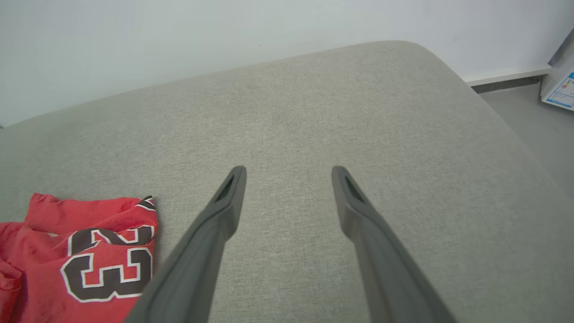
Query: How far does the camera sit from the garment at pixel (x=84, y=251)? Roughly is fine.
Result: It's about 20 cm away.
Query: How far does the camera sit from the surface at (x=68, y=175)? Roughly is fine.
Result: It's about 33 cm away.
Query: How far does the camera sit from the surface at (x=522, y=250)? Roughly is fine.
Result: It's about 19 cm away.
Query: How far does the camera sit from the surface at (x=418, y=195)? Roughly is fine.
Result: It's about 23 cm away.
Query: How far does the camera sit from the surface at (x=343, y=251)? Roughly is fine.
Result: It's about 21 cm away.
